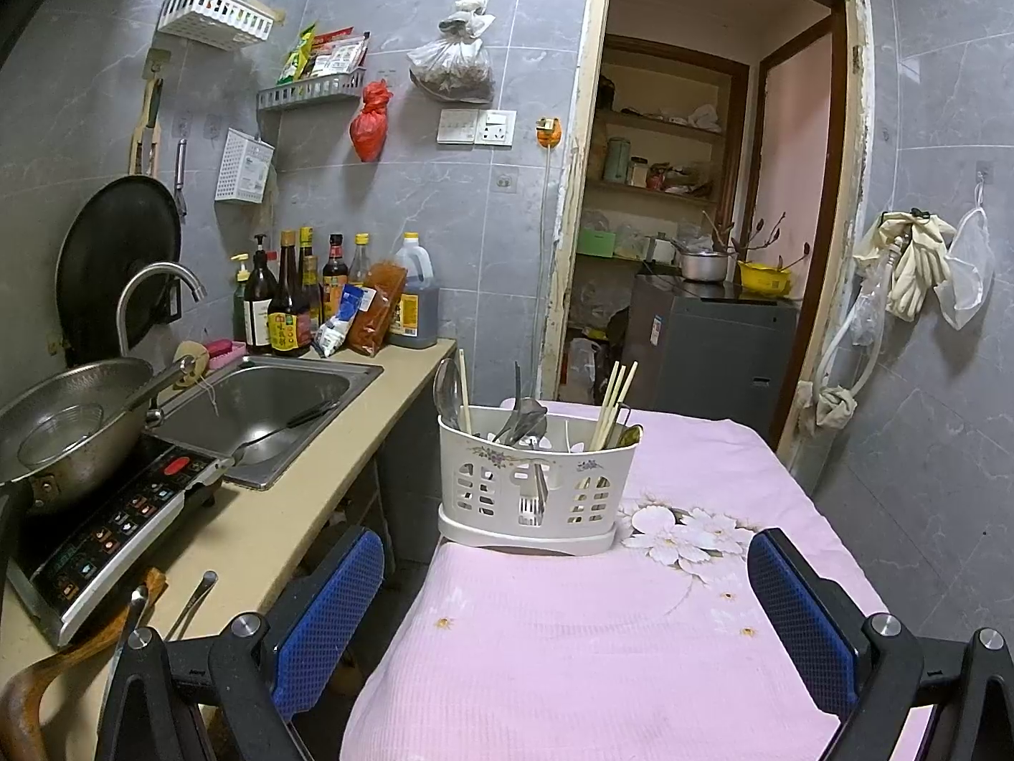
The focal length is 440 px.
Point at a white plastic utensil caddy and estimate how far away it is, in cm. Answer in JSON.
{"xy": [491, 502], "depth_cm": 40.7}
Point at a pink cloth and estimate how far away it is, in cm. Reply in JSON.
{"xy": [610, 693], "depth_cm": 28.5}
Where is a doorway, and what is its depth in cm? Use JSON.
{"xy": [702, 84], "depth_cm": 184.4}
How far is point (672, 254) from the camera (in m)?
2.122
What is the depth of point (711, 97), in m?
1.871
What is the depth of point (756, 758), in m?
0.225
